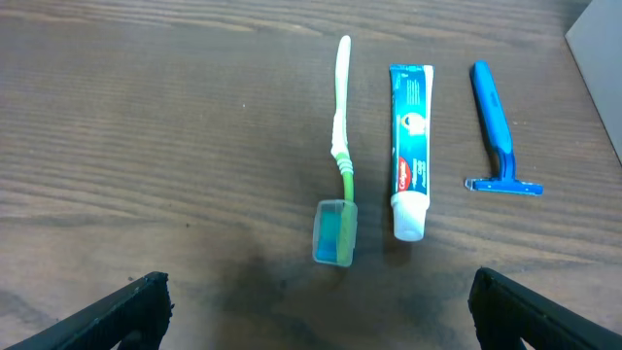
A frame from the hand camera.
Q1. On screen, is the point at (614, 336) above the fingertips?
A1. No

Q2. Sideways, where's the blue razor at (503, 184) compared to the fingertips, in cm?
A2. 11.9 cm right

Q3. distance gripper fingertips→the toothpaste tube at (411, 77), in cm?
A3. Approx. 19.0 cm

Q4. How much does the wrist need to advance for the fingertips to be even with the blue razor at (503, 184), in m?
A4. Approx. 0.101 m

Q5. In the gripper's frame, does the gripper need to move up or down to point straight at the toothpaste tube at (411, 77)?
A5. Up

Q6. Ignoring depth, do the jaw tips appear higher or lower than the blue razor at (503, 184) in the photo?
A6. Lower

